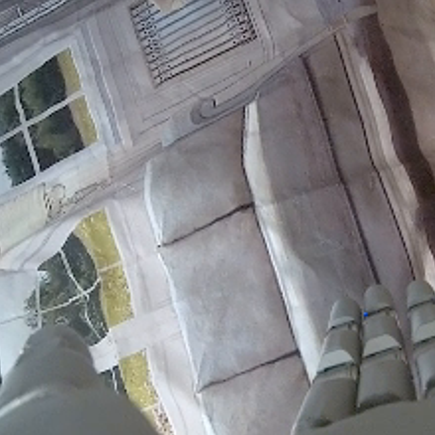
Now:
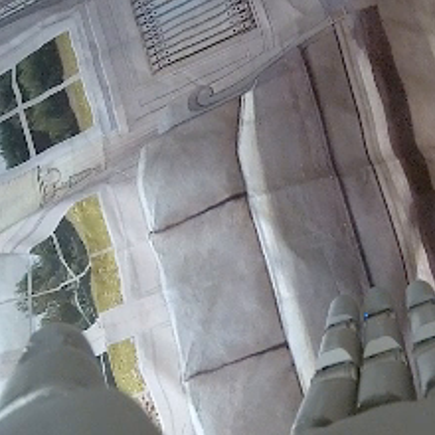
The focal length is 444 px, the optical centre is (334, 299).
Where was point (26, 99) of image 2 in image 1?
[29, 117]
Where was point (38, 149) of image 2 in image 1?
[43, 165]
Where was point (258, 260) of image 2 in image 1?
[267, 269]
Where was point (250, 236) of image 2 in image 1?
[258, 246]
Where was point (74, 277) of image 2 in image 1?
[82, 292]
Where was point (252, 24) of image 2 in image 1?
[252, 36]
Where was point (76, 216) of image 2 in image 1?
[84, 232]
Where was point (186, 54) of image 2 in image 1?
[188, 66]
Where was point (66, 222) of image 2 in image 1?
[74, 238]
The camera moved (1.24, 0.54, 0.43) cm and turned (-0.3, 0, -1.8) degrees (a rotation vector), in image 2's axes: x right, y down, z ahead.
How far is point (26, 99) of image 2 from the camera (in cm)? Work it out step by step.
Same point in image 1: (29, 117)
Lens distortion: small, but non-square pixels can throw off triangulation
Estimated depth: about 76.6 cm
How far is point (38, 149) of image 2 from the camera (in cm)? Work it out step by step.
Same point in image 1: (43, 165)
Lens distortion: small, but non-square pixels can throw off triangulation
Estimated depth: about 75.5 cm
